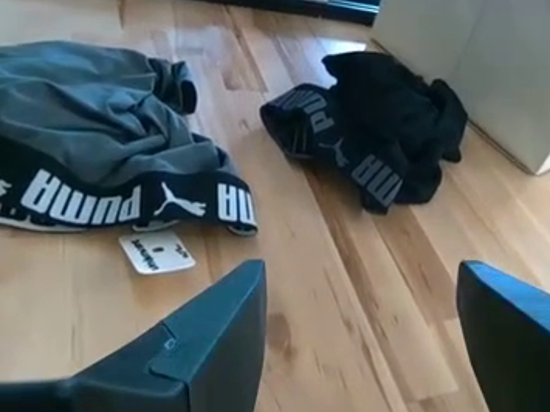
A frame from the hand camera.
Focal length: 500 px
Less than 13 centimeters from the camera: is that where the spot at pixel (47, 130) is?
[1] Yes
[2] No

[2] No

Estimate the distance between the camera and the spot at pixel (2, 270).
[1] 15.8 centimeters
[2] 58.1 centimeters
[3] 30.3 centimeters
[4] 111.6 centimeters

[3] 30.3 centimeters

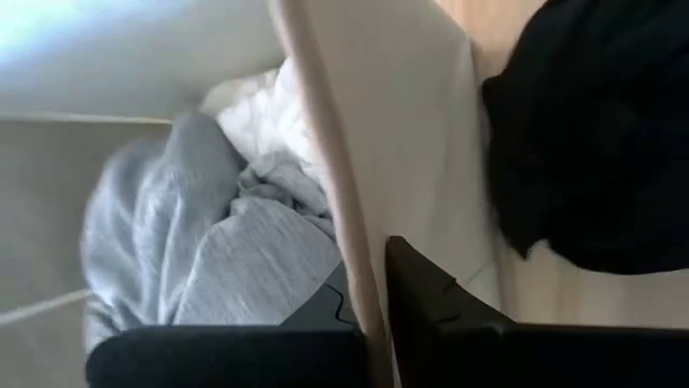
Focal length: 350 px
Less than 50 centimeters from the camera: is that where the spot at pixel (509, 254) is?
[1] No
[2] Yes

[2] Yes

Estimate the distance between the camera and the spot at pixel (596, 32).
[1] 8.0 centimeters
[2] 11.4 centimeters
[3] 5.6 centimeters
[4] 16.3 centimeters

[4] 16.3 centimeters

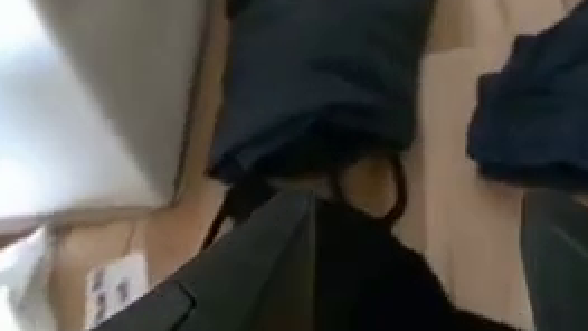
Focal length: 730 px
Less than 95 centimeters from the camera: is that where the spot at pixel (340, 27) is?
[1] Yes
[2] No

[1] Yes

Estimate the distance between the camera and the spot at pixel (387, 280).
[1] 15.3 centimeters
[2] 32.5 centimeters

[2] 32.5 centimeters

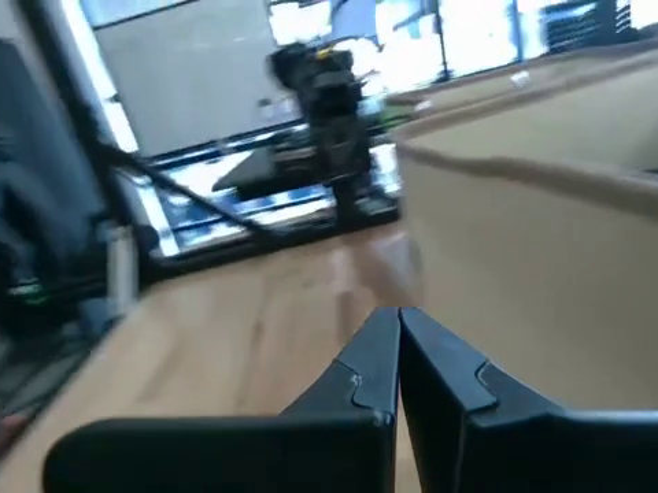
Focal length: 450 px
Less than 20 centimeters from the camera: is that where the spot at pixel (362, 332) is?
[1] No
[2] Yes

[2] Yes

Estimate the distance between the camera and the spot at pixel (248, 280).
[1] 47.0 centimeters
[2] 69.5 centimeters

[2] 69.5 centimeters

